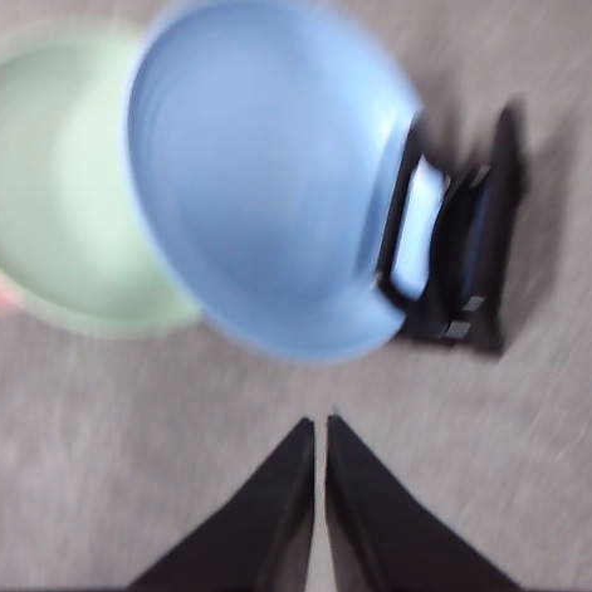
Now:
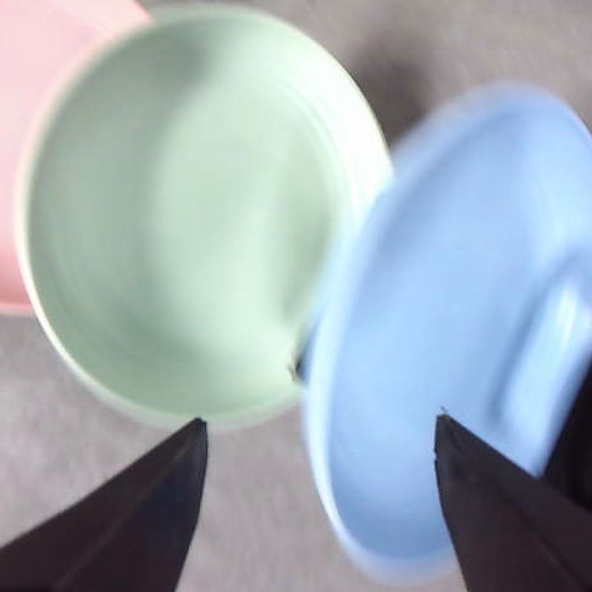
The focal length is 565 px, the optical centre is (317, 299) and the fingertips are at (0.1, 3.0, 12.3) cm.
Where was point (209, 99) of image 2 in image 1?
[87, 99]
